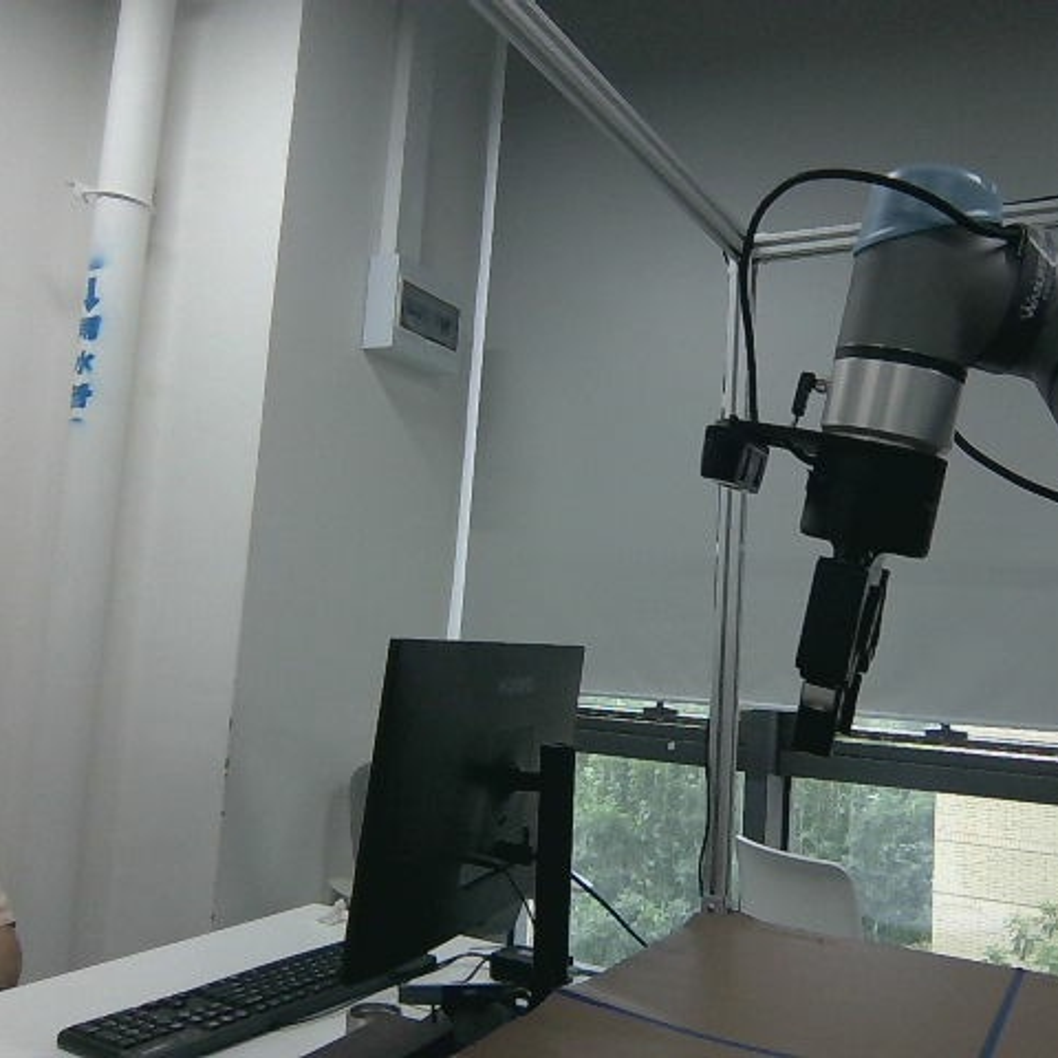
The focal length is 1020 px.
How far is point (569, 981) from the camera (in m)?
1.152
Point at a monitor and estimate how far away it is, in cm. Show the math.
Position in the image: (450, 849)
Endpoints: (455, 935), (472, 642)
Size in the image = √((472 - 455)² + (935 - 642)²) = 293 px
Physical size ≈ 29.9 cm
Distance from the camera = focal length × physical size / size in the image = 1020 × 29.9 / 293 = 104.1 cm
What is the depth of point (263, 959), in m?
1.386
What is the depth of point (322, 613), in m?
2.409
